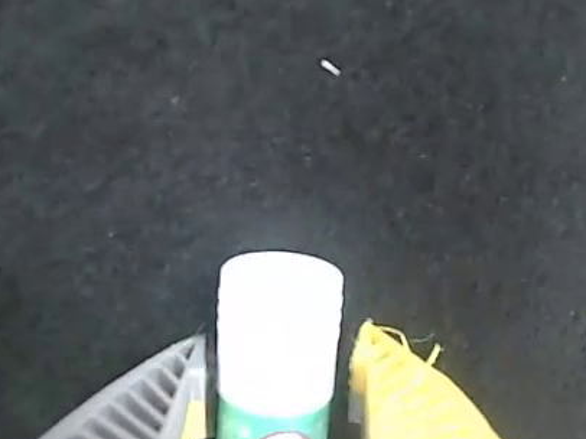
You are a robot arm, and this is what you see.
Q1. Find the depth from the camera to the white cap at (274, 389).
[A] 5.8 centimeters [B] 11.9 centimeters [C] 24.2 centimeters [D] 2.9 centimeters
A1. B

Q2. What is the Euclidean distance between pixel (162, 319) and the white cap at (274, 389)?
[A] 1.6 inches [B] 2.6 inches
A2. A

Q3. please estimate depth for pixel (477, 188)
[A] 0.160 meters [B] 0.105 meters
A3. A

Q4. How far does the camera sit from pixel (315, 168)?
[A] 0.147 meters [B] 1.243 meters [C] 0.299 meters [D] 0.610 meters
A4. A

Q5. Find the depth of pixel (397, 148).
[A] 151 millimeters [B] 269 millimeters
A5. A

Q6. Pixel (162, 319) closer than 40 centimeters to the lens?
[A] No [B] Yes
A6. B

